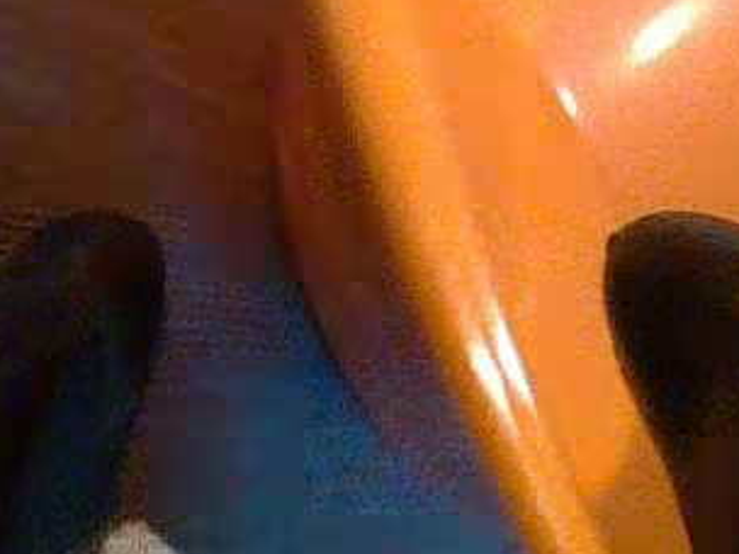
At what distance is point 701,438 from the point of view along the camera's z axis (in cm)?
8.8

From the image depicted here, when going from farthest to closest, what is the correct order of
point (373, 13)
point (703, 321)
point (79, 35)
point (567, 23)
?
point (567, 23), point (79, 35), point (703, 321), point (373, 13)

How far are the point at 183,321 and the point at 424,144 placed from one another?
0.201 ft

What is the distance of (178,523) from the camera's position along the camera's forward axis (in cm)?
10.7

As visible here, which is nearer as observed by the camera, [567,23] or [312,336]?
[312,336]

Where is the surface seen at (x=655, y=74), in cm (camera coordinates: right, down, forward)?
(5.9, -4.2, 20.3)

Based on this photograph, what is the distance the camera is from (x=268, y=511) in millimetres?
118

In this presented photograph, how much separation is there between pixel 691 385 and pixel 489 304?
3.6cm

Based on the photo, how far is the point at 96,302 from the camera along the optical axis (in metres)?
0.086

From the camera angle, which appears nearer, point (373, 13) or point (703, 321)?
point (373, 13)

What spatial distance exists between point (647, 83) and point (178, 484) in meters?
0.137

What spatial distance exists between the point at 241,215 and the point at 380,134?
69mm

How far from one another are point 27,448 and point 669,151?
0.163 m

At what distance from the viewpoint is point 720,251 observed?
0.092 m

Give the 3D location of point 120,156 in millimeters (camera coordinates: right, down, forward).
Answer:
(-29, -14, 113)

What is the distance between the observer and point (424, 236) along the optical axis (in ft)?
0.194

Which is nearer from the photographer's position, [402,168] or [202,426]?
[402,168]

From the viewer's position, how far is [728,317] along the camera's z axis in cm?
8.5

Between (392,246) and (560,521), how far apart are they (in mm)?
21

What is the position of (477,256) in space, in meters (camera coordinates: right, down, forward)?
(0.006, -0.001, 0.061)

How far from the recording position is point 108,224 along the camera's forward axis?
0.322 feet

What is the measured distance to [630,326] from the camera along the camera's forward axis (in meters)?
0.102

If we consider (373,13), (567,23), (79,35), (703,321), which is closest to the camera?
(373,13)
